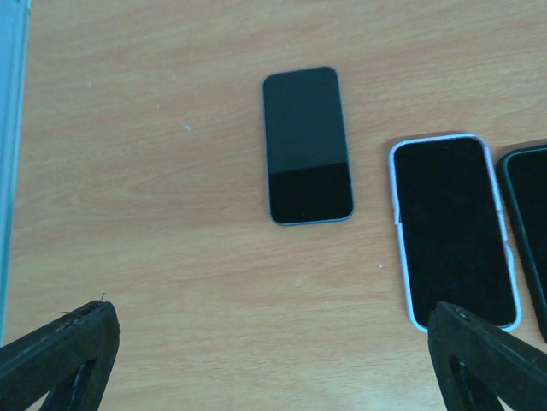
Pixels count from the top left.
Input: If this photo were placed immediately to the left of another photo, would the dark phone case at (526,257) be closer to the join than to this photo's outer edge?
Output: yes
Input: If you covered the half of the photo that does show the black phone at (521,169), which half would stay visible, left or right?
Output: left
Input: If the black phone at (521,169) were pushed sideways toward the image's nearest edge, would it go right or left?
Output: right
